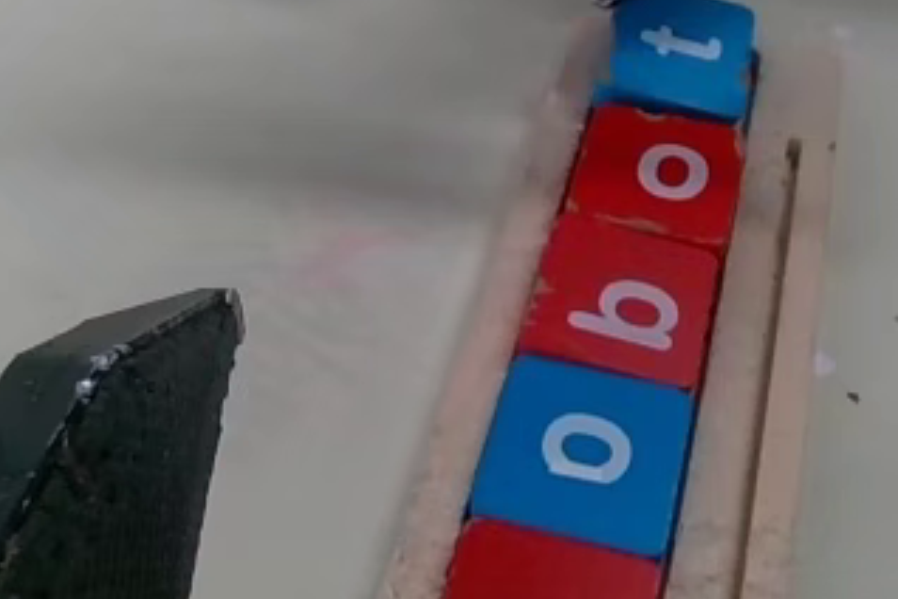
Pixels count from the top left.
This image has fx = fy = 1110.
Quick one: is the blue block at pixel (585, 453) under 1.6 in wide? -> yes
I want to know how far the blue block at pixel (585, 453) is from the camera. In inches, please. -> 6.5 in from the camera.
